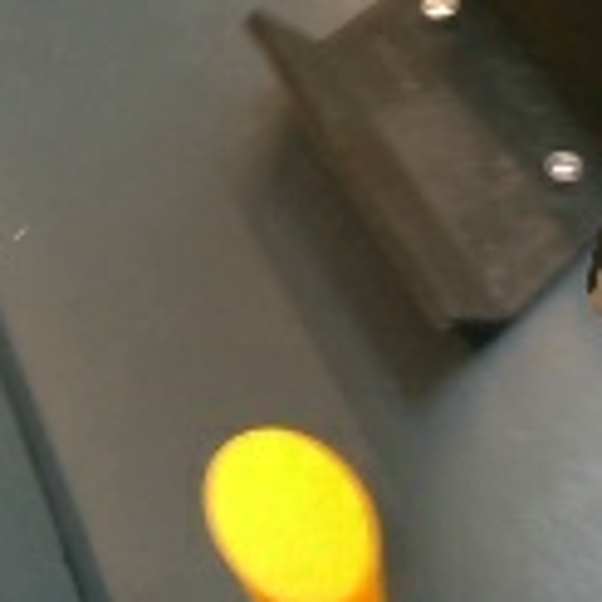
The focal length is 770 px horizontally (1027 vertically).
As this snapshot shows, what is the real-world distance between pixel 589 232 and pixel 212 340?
13.8 cm

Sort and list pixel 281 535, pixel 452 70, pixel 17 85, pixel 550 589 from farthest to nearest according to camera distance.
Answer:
pixel 17 85 > pixel 452 70 > pixel 550 589 > pixel 281 535

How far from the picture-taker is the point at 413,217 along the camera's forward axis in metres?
0.257

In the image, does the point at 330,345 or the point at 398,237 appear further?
the point at 330,345

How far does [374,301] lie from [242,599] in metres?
0.087

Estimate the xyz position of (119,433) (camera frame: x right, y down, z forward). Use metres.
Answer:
(-0.060, 0.033, 0.271)

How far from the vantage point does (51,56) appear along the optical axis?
33.5 centimetres

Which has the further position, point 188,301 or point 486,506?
point 188,301

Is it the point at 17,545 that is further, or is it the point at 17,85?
the point at 17,85

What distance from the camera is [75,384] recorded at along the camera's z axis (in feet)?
0.917

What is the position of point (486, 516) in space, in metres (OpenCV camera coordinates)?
(0.060, 0.052, 0.243)

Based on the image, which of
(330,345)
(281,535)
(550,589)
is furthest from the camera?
(330,345)

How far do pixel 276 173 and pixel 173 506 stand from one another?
10.1cm

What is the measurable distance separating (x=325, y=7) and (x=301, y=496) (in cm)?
21.8

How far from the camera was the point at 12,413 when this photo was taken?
266 millimetres

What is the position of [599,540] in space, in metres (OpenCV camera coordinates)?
(0.094, 0.057, 0.234)

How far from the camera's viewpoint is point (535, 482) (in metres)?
0.244

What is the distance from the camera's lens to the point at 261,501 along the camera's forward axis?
0.150 meters

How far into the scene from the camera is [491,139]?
0.285 meters

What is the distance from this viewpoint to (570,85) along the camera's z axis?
28.5cm

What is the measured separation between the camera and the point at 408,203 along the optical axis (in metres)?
0.264

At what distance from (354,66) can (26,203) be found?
0.133 metres

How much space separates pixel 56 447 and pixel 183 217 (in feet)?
0.248
